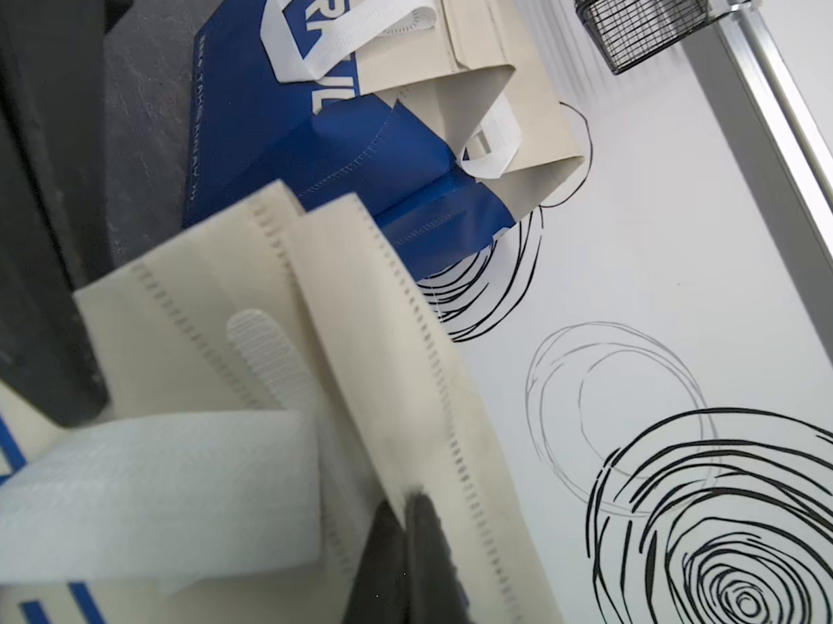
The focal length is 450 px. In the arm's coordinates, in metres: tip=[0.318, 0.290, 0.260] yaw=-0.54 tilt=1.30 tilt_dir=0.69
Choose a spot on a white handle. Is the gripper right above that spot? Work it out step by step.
White handle: at (500, 128)
Where the gripper would land: (407, 519)
Gap right in the picture ≈ 0.122 m
Gap up in the picture ≈ 0.264 m
Picture right, in the arm's axes = (cos(yaw), sin(yaw)) = (cos(-0.54), sin(-0.54)) = (0.858, -0.514)
Picture up, in the arm's axes = (-sin(yaw), cos(yaw)) = (0.514, 0.858)
Move = gap right * picture right + gap up * picture up = 0.122 * (0.858, -0.514) + 0.264 * (0.514, 0.858) = (0.240, 0.164) m
Target = tip + move = (0.318, 0.290) + (0.240, 0.164) = (0.558, 0.454) m
Length of the move = sqrt(0.240^2 + 0.164^2) = 0.291 m
Lined up (within 0.02 m)? 0.291 >= 0.02, so no
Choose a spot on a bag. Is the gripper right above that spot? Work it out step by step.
Bag: at (364, 46)
Where the gripper would land: (407, 519)
Gap right in the picture ≈ 0.007 m, after correcting for the viewing angle (in raw pixels, the point is left of the landing spot)
Gap up in the picture ≈ 0.243 m
Picture right, in the arm's axes = (cos(yaw), sin(yaw)) = (cos(-0.54), sin(-0.54)) = (0.858, -0.514)
Picture up, in the arm's axes = (-sin(yaw), cos(yaw)) = (0.514, 0.858)
Move = gap right * picture right + gap up * picture up = 0.007 * (0.858, -0.514) + 0.243 * (0.514, 0.858) = (0.131, 0.205) m
Target = tip + move = (0.318, 0.290) + (0.131, 0.205) = (0.449, 0.495) m
Length of the move = sqrt(0.131^2 + 0.205^2) = 0.243 m
Lined up (within 0.02 m)? 0.243 >= 0.02, so no
